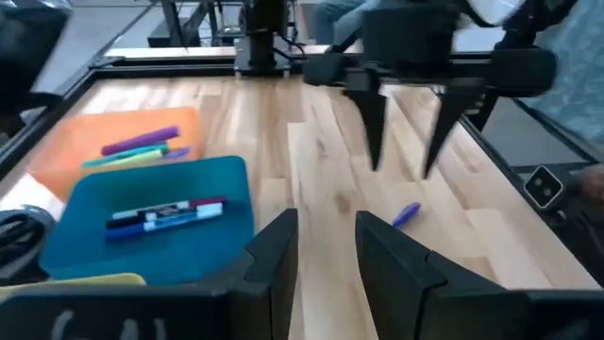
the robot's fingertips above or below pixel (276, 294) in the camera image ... above
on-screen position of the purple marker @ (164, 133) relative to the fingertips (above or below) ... above
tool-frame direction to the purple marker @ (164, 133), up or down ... down
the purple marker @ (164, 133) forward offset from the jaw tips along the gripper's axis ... 354 mm
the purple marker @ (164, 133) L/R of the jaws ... left
